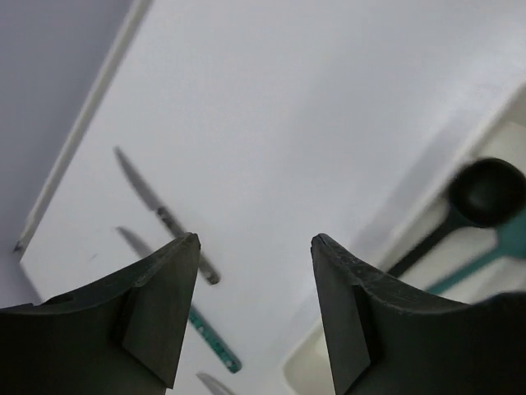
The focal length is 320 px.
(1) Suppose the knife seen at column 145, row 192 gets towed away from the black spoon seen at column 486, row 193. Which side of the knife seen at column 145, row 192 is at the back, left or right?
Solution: Right
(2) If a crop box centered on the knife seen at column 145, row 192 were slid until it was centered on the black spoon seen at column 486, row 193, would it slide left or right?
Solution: Right
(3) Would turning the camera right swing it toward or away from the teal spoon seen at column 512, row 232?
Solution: Toward
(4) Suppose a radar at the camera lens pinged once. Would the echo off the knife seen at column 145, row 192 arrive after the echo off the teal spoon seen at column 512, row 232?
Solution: Yes
